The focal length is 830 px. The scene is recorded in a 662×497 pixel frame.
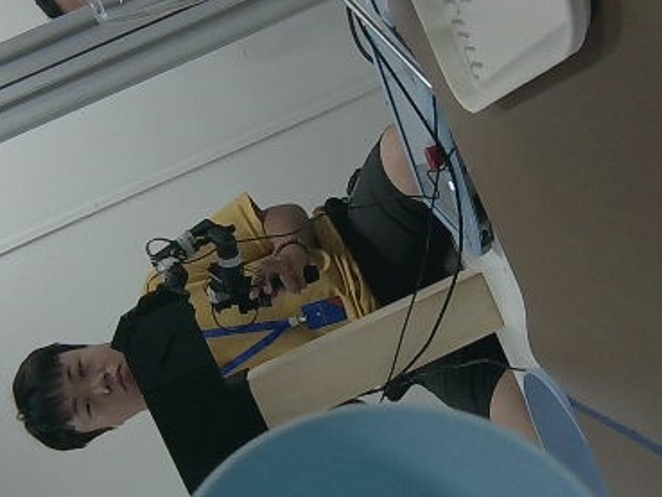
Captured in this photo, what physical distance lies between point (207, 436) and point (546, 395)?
577mm

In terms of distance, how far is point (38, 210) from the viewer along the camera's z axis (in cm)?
245.3

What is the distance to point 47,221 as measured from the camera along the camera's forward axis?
2.456 metres

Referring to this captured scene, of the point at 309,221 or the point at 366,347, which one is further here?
the point at 309,221

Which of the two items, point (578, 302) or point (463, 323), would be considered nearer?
point (578, 302)

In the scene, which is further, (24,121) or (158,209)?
(158,209)

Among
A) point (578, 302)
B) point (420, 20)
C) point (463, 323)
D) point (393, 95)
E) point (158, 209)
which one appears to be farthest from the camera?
point (158, 209)

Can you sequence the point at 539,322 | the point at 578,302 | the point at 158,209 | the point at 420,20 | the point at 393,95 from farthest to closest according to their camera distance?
the point at 158,209, the point at 393,95, the point at 539,322, the point at 420,20, the point at 578,302

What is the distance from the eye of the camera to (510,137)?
0.529m

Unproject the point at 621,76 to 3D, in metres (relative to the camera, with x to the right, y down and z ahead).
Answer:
(0.123, -0.073, 0.355)

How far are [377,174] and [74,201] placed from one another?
51.81 inches

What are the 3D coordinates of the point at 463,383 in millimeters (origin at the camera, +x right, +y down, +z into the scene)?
(241, 245, 1510)

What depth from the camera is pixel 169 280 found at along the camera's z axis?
129.5 centimetres

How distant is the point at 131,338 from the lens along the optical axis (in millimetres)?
1229

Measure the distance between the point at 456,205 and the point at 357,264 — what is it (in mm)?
582

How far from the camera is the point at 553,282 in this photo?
22.49 inches

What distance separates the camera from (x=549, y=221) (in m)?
0.526

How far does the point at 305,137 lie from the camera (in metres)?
2.527

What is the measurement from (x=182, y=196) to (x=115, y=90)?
188.0cm

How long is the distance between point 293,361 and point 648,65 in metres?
0.978

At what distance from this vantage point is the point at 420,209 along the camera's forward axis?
4.752ft

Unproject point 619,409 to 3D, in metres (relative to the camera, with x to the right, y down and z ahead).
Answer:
(0.193, 0.108, 0.554)

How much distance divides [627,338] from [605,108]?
0.162 m
